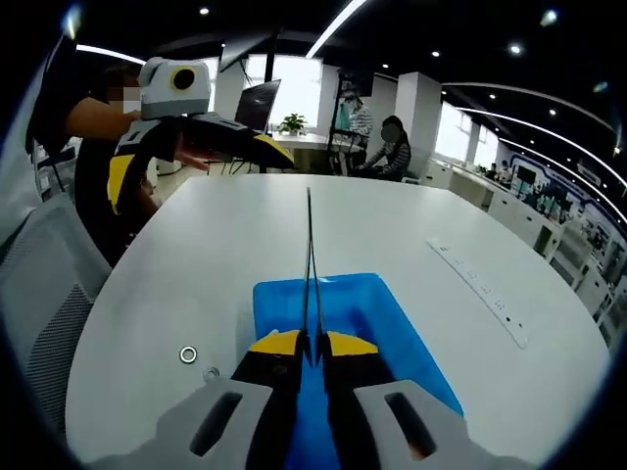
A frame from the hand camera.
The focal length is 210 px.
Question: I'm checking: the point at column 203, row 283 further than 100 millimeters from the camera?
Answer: Yep.

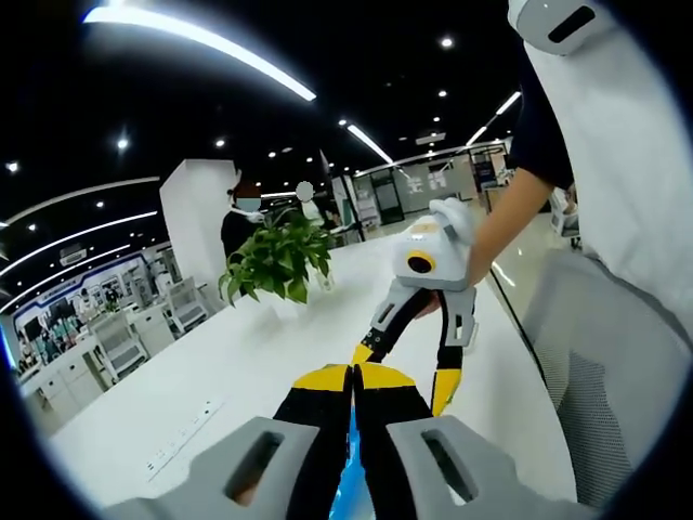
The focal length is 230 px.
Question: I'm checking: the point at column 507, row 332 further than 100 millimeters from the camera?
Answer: Yep.

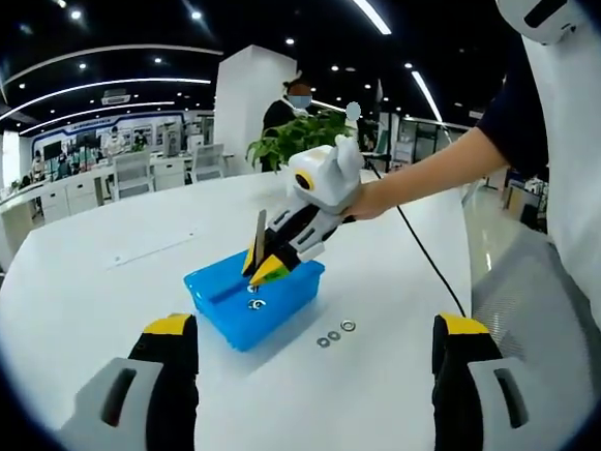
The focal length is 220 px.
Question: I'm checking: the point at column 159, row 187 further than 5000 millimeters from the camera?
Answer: Nope.

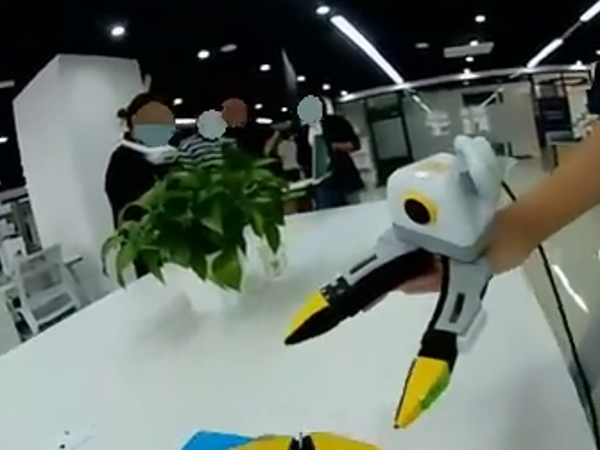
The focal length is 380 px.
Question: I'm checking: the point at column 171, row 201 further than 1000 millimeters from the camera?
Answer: Nope.

